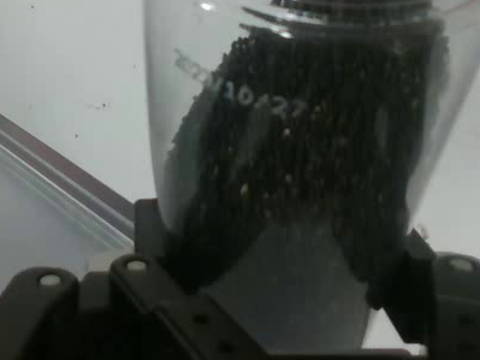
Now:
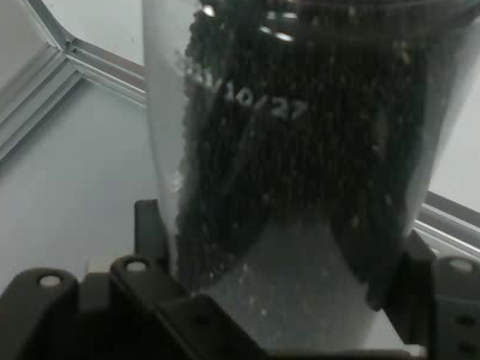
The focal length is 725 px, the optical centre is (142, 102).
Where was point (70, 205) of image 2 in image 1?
out of view
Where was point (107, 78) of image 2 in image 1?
out of view
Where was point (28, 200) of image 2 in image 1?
out of view
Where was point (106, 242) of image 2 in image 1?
out of view
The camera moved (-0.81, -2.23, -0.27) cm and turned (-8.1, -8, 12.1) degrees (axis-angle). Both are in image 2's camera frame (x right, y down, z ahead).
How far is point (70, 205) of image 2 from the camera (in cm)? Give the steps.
Same point in image 1: out of view, so can't triangulate
Depth by eye: about 98.6 cm
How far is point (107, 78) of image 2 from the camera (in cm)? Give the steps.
Same point in image 1: out of view, so can't triangulate
Depth by eye: about 107.3 cm
